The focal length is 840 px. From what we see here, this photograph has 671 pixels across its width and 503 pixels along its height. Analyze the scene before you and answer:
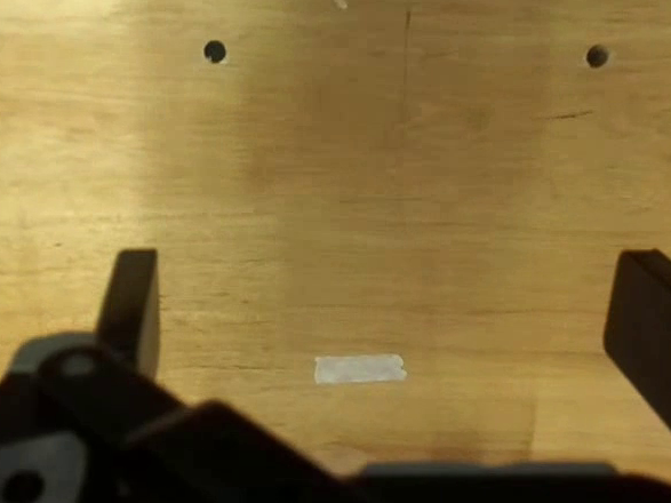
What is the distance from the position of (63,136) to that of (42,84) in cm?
2.4

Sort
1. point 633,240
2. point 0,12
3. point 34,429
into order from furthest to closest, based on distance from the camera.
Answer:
point 633,240 → point 0,12 → point 34,429

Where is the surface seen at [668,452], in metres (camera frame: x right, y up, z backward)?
(0.150, -0.091, -0.410)

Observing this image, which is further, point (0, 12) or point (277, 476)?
point (0, 12)

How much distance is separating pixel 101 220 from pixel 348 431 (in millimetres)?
149

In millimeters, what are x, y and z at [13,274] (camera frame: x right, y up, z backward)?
(-143, -11, -361)

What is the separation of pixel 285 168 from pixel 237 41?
5.8cm

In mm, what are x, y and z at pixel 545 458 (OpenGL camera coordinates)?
(95, -95, -405)

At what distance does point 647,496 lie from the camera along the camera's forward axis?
98 mm

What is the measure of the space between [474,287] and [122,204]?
0.524 feet

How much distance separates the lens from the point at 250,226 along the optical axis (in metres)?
0.366

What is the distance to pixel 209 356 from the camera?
1.245ft

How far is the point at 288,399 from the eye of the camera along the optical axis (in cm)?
38.9

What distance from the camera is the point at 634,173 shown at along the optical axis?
375mm

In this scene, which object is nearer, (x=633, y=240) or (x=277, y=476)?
(x=277, y=476)

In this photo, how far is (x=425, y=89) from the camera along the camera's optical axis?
35.7 cm

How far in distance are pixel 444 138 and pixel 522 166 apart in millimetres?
36

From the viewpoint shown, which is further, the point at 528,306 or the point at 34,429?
the point at 528,306

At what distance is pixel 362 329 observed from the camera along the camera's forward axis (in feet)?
1.258

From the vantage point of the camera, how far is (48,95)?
0.343 meters

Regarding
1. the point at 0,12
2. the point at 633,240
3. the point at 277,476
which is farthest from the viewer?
the point at 633,240

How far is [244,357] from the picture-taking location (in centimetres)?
38.2

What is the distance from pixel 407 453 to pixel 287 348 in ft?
0.248
